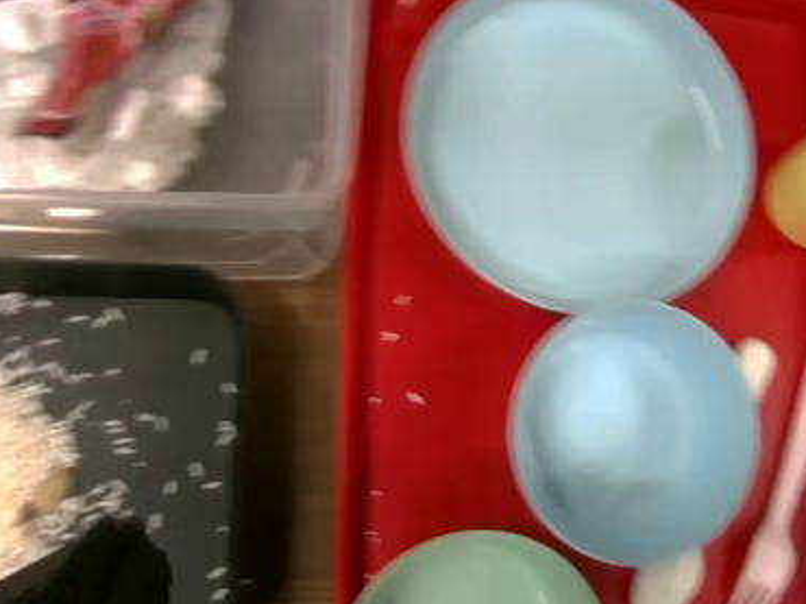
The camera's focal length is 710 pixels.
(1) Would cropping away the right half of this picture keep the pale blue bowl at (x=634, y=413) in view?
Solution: No
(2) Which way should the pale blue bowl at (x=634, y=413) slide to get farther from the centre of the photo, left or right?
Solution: Right
